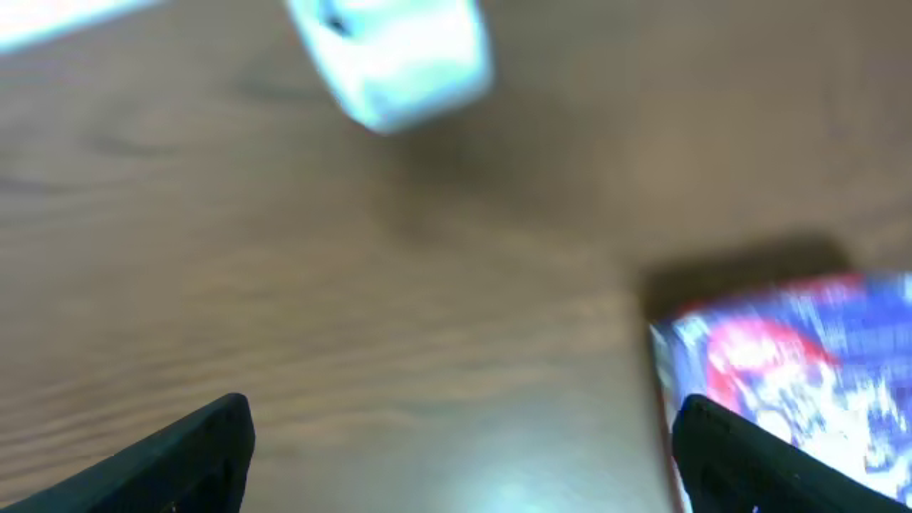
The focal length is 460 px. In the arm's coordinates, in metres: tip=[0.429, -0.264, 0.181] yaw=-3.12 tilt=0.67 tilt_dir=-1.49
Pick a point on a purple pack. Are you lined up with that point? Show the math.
Purple pack: at (793, 351)
Where the gripper would land if it went straight down: (471, 379)
Gap right in the image ≈ 0.144 m
Gap up in the image ≈ 0.016 m
Image right, in the arm's axes = (cos(yaw), sin(yaw)) = (cos(-3.12), sin(-3.12)) = (-1.000, -0.022)
Image up, in the arm's axes = (-sin(yaw), cos(yaw)) = (0.022, -1.000)
Move = gap right * image right + gap up * image up = 0.144 * (-1.000, -0.022) + 0.016 * (0.022, -1.000) = (-0.144, -0.019) m
Target = tip + move = (0.429, -0.264) + (-0.144, -0.019) = (0.285, -0.283) m
Distance to move = sqrt((-0.144)^2 + (-0.019)^2) = 0.145 m
Lined up (within 0.02 m)? 0.145 >= 0.02, so no
